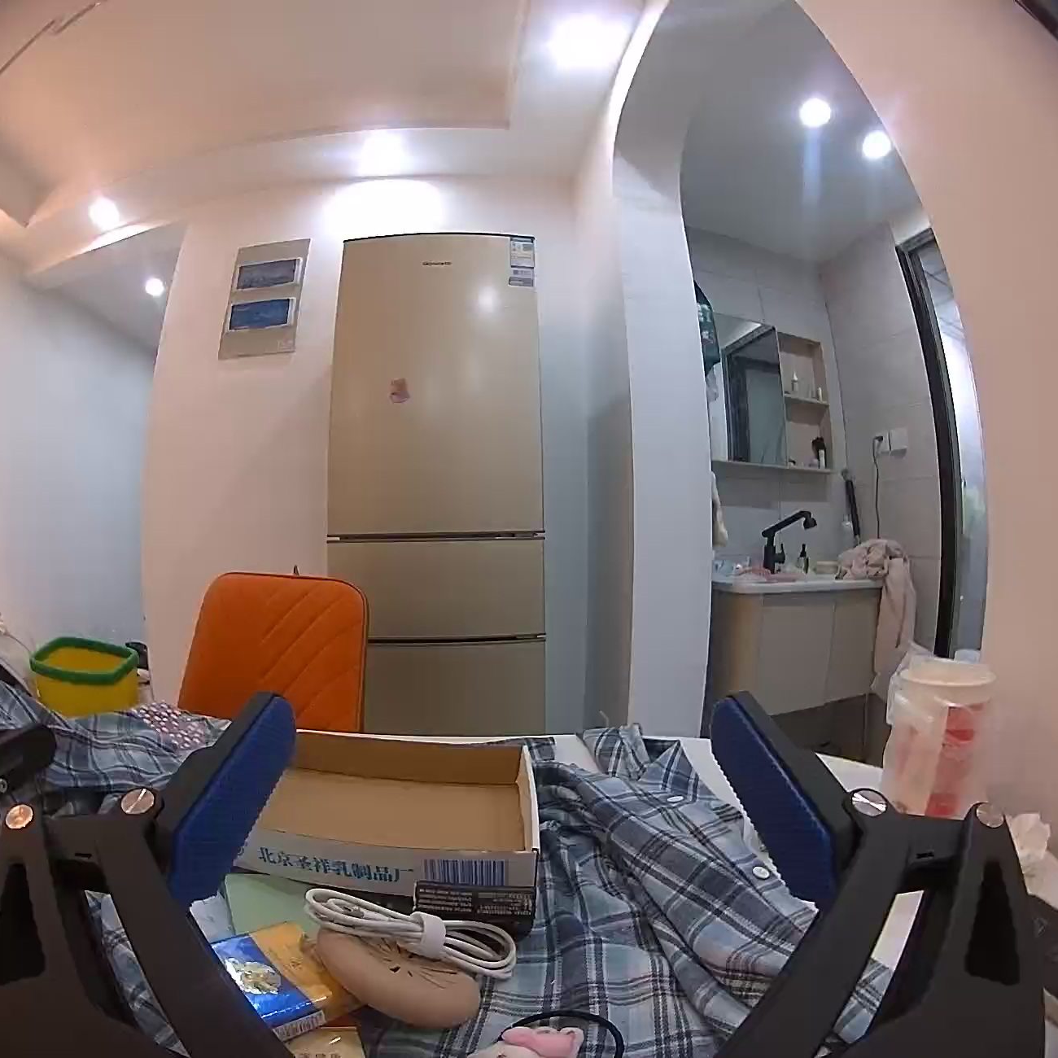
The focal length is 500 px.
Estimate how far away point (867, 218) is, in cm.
137.6
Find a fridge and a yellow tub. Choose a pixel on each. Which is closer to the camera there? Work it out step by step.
Fridge: pixel (434, 420), depth ≈ 117.2 cm
Yellow tub: pixel (90, 674), depth ≈ 39.2 cm
Compare the depths: 39.2 < 117.2
Closer: yellow tub
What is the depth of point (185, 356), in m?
1.577
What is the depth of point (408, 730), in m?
1.175
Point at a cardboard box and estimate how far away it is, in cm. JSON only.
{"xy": [434, 824], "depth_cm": 35.2}
